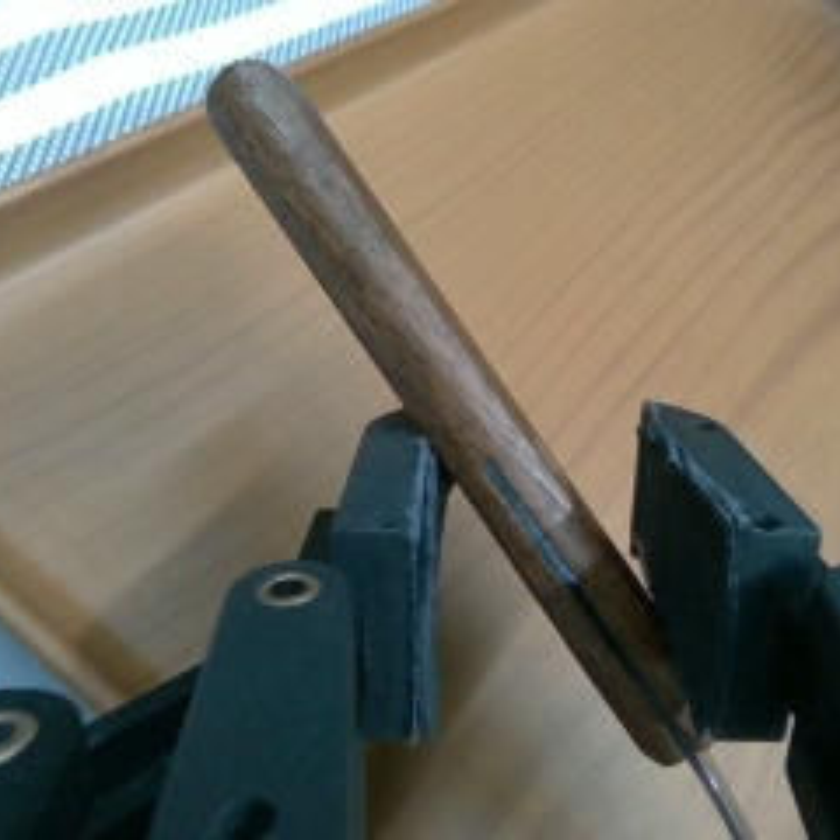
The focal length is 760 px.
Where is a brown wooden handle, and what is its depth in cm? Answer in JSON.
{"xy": [274, 131], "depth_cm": 8.2}
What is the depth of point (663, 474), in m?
0.09
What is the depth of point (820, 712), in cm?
7.0
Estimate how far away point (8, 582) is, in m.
0.10
